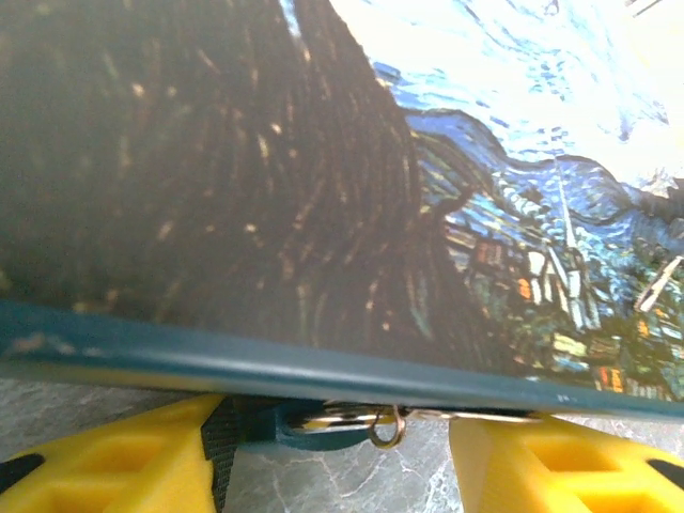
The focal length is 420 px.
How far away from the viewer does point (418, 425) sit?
13.4 cm

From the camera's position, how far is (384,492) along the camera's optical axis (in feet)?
0.393

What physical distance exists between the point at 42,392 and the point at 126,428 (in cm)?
2.3

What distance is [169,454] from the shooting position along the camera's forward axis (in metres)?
0.065

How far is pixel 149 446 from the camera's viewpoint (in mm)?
71

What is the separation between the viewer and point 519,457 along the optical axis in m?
0.064

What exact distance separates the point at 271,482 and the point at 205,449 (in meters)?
0.035

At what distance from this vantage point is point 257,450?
4.02 inches

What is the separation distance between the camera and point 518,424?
75mm

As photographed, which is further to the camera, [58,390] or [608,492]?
[58,390]

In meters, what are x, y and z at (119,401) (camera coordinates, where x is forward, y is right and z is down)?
(0.089, -0.047, 0.031)

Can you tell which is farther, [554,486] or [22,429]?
[22,429]

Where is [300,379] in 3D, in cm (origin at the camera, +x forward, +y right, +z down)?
(4.8, -0.4, 1.4)

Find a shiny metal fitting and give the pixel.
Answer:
[449, 415]

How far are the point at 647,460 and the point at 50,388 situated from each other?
0.349 ft

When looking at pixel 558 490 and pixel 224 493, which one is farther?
pixel 224 493

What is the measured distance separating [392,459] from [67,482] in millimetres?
90

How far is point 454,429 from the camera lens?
0.091 m

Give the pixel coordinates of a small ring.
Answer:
[386, 430]
